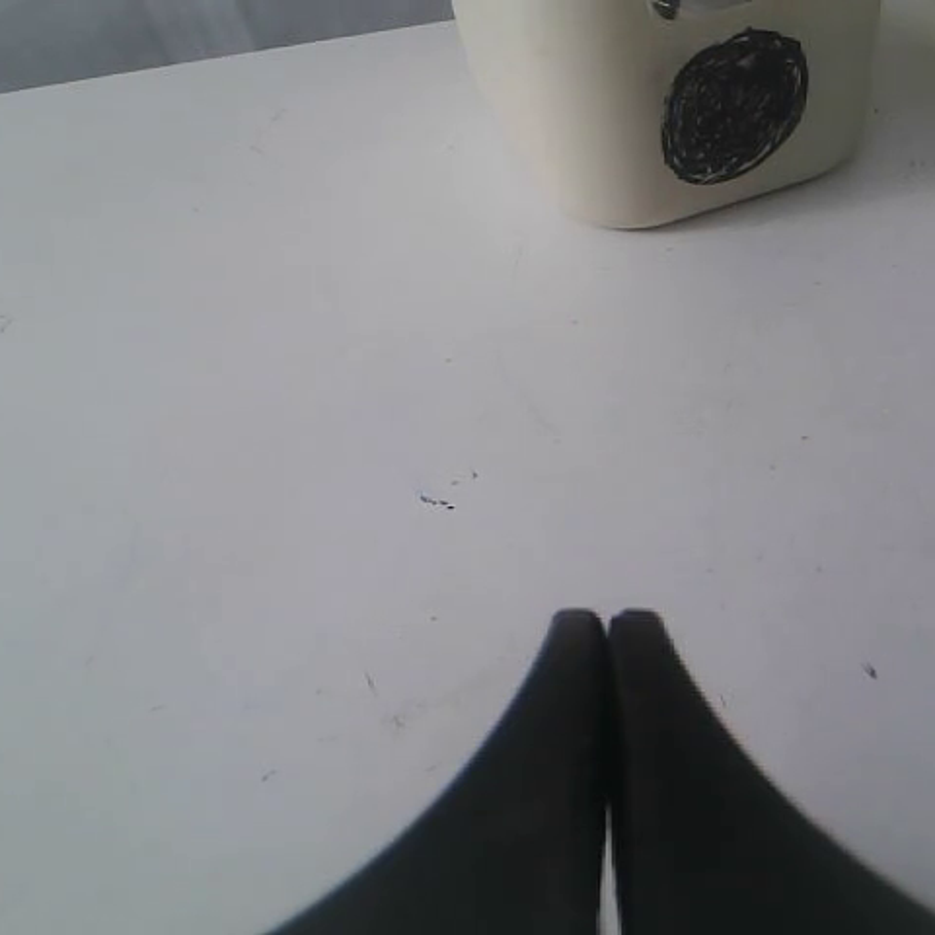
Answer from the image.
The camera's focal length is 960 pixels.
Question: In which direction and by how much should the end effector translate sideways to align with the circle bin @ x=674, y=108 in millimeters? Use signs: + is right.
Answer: 30

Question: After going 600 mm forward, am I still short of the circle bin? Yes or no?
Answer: No

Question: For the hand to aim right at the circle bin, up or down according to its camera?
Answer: up

